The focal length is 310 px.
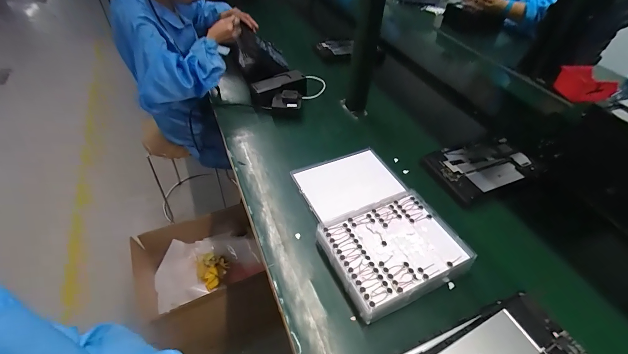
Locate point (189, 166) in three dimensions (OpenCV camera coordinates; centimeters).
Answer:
(-65.0, -5.3, 161.0)

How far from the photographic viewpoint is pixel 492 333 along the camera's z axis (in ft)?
1.174

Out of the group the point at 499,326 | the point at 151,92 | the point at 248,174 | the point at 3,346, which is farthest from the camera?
the point at 151,92

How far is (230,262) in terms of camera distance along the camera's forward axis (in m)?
1.031

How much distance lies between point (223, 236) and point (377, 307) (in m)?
0.745

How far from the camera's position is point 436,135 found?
149.0 cm

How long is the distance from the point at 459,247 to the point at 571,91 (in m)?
0.768

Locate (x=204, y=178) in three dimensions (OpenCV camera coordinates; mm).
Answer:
(-587, 9, 1653)

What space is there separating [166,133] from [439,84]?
1.105m

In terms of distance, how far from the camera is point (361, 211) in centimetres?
56.7

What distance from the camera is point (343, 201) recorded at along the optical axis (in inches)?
28.15

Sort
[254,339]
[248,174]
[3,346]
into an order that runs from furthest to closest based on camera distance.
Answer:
[254,339]
[248,174]
[3,346]

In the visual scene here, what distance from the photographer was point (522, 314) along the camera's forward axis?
0.375 metres

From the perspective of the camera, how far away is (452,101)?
4.445 feet

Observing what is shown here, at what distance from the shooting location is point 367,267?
48.9cm

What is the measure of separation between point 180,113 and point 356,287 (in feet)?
2.850

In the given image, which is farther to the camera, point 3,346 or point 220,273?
point 220,273

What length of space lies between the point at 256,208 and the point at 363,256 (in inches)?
8.98

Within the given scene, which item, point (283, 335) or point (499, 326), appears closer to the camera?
point (499, 326)

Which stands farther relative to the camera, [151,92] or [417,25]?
[417,25]

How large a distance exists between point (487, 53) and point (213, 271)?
1512 millimetres

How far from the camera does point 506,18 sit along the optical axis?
1329mm

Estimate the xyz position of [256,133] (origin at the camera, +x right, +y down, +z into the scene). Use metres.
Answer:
(-0.154, -0.117, 0.833)
